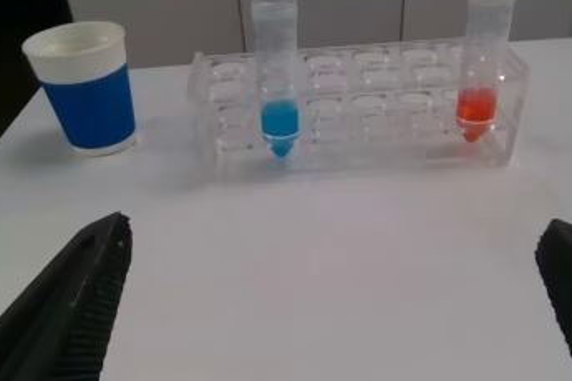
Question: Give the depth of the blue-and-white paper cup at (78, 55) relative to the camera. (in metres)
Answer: 0.393

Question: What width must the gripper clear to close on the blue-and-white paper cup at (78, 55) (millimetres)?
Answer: 62

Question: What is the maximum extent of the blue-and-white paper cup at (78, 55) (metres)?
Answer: 0.107

